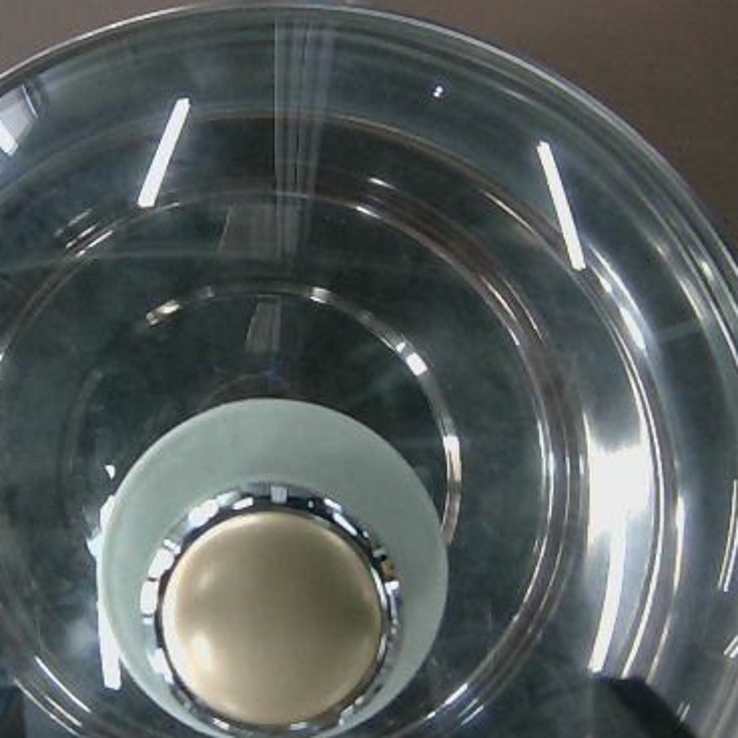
The width across the knob works out to 3.7 cm.
